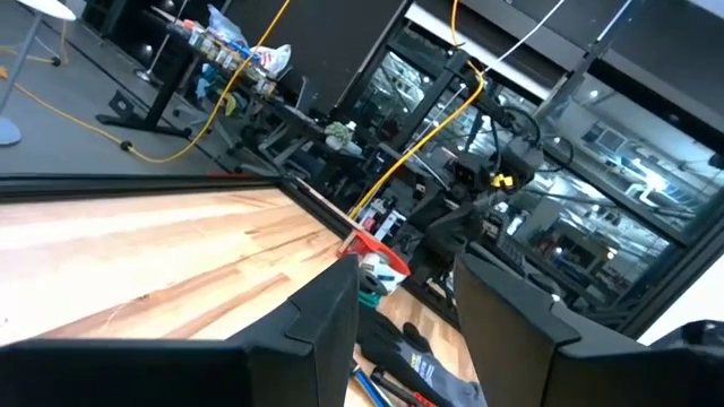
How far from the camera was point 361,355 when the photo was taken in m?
0.460

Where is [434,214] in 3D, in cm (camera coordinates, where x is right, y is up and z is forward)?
(11.8, -1.2, 62.6)

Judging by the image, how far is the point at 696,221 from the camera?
3.343m

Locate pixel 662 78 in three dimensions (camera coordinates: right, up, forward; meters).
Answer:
(2.294, 0.996, 2.802)

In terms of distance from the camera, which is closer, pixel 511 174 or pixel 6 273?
pixel 6 273

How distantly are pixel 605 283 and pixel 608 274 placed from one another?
0.091 m

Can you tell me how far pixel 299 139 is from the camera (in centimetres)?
303.8

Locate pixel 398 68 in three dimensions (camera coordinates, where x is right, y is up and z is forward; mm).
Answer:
(329, 1375, 3619)

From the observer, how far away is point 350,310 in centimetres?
8.5

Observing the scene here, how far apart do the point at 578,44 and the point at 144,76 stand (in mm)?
4125

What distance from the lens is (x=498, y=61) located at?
318.6 centimetres

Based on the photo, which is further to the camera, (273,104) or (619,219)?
(619,219)

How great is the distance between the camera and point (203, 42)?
7.200ft

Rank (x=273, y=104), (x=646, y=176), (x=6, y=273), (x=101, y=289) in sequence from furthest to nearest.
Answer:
(x=646, y=176), (x=273, y=104), (x=101, y=289), (x=6, y=273)

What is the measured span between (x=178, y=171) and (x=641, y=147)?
13.185 feet

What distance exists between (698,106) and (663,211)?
106.8cm

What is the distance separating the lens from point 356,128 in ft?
7.420

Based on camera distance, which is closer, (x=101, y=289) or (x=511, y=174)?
(x=101, y=289)

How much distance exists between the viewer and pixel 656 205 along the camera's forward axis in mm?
3411

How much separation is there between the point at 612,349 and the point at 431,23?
3802 mm

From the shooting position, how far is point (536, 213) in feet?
12.148

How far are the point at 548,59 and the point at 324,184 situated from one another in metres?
2.212

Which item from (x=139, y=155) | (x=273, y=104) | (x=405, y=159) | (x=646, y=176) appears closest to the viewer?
(x=405, y=159)
